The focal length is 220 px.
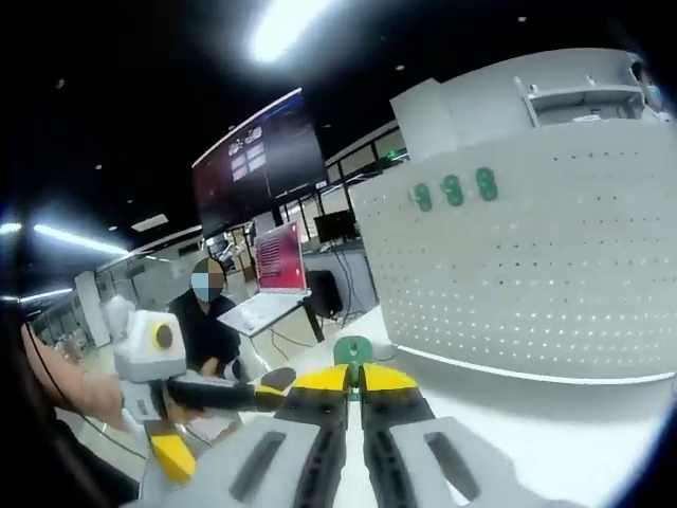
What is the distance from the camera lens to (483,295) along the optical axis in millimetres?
293

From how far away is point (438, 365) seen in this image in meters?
0.387

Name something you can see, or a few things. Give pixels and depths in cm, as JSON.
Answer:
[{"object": "green hook assembly", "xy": [353, 349], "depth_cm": 13.2}]

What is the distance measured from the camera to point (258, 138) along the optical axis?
24.26 inches

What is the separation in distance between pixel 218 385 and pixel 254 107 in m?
2.854

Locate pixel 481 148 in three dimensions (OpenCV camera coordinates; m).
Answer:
(0.166, -0.143, 0.226)

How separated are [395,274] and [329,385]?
1.174 ft

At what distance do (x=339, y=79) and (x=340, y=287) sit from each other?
254.3 centimetres

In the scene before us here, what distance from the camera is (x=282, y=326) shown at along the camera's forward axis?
270.4 cm

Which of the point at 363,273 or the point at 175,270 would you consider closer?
the point at 363,273

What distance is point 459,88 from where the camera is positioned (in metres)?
1.929

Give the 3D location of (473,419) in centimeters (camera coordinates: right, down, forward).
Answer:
(18.0, 23.7, 23.2)

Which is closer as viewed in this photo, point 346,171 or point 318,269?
point 318,269

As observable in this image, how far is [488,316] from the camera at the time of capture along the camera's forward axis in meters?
0.295

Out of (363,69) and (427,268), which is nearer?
(427,268)

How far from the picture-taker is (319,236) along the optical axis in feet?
9.862

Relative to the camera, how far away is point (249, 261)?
4.250 m

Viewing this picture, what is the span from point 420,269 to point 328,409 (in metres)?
0.337
